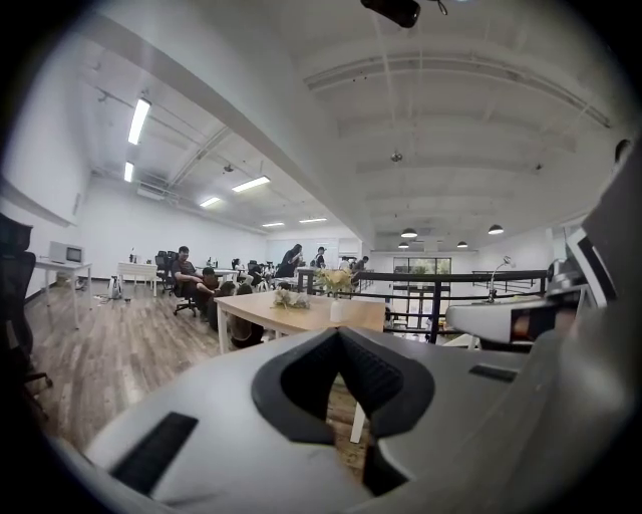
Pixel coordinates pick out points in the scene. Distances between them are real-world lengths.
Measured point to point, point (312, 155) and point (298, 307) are 1.7 m apart.
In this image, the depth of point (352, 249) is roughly 5.4 m.
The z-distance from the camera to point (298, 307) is 1.0 m.
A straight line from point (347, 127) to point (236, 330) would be 3.5 m long.
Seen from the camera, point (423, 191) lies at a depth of 4.1 m.
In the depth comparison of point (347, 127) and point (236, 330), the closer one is point (236, 330).
